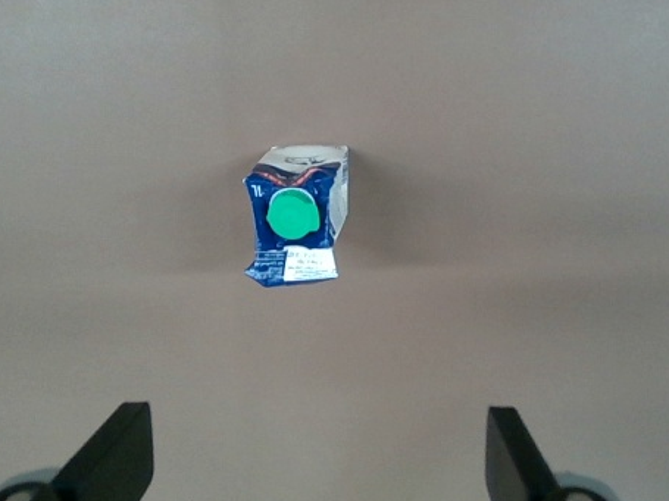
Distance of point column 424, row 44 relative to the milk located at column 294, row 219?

25.3 centimetres.

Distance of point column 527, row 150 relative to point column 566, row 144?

3.9 centimetres.

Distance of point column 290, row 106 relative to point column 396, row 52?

11.3 centimetres.

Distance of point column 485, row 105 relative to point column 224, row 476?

49.6 centimetres.

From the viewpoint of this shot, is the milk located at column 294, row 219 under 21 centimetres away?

No.

